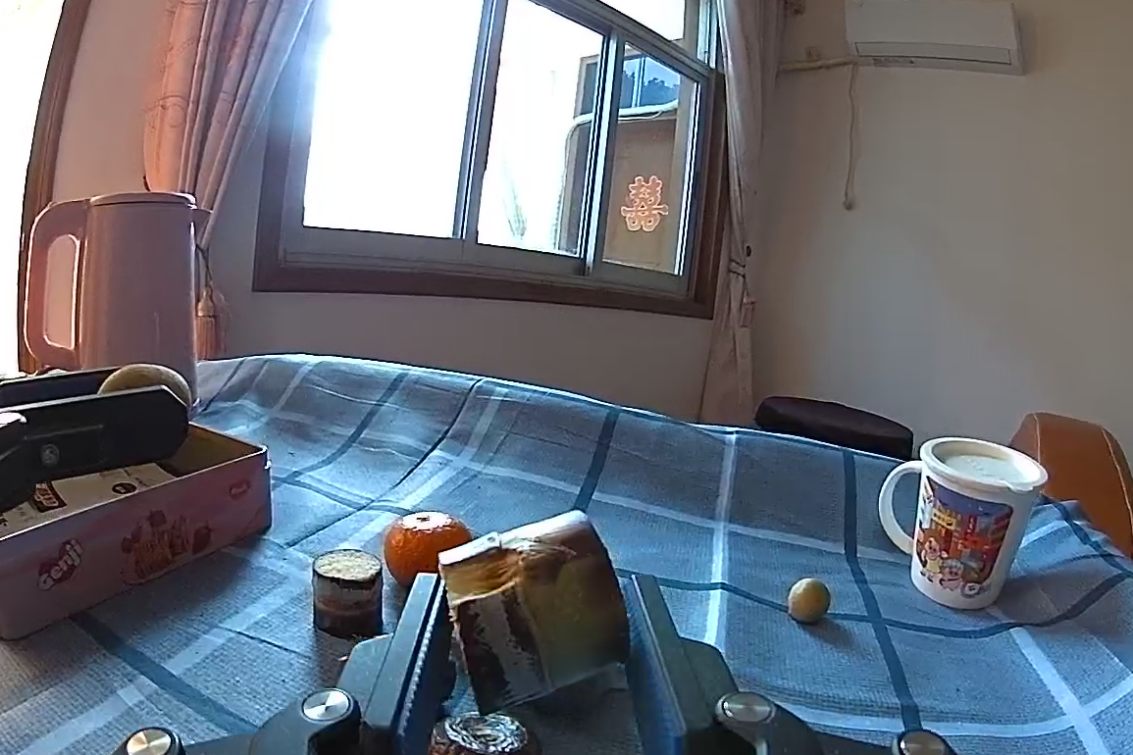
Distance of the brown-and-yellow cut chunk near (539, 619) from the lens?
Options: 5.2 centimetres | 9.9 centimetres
9.9 centimetres
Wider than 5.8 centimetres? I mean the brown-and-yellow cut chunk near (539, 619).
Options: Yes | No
No
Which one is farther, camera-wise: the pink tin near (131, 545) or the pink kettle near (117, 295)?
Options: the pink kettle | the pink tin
the pink kettle
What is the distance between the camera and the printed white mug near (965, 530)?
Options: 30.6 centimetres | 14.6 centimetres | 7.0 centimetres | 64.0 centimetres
30.6 centimetres
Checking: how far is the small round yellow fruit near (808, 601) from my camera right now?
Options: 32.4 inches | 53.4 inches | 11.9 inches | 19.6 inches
11.9 inches
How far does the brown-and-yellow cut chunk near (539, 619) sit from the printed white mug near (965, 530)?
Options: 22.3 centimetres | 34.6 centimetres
34.6 centimetres
